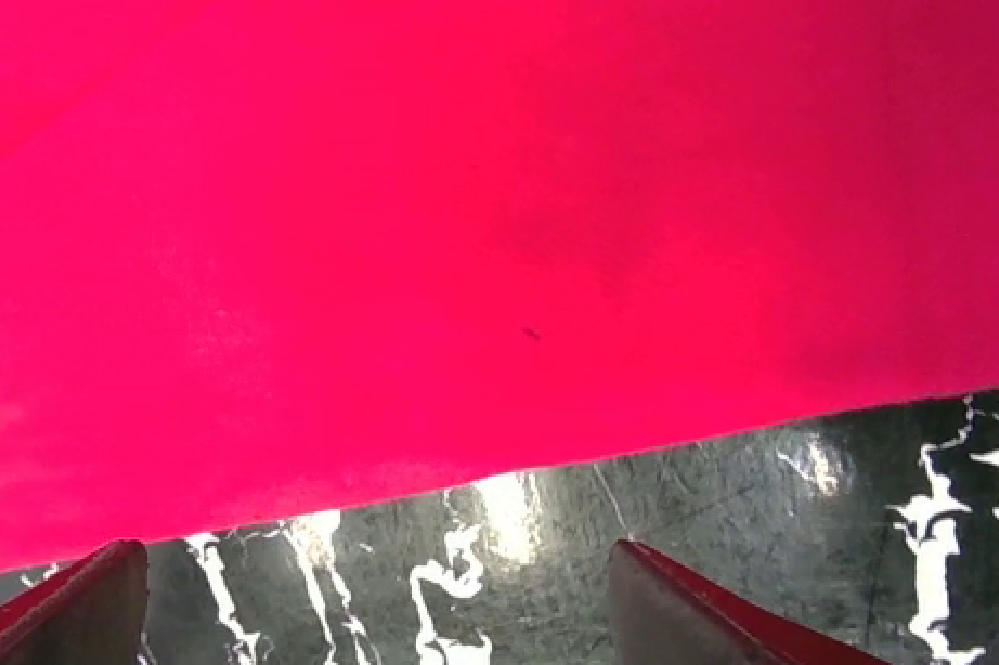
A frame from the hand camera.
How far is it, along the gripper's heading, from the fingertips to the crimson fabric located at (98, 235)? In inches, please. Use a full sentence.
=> To be level with the crimson fabric, the gripper must still advance 4.0 inches.
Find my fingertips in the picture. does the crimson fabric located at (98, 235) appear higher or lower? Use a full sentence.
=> The crimson fabric located at (98, 235) is higher in the picture.
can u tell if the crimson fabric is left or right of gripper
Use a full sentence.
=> Relative to my fingers, the crimson fabric is on my left.
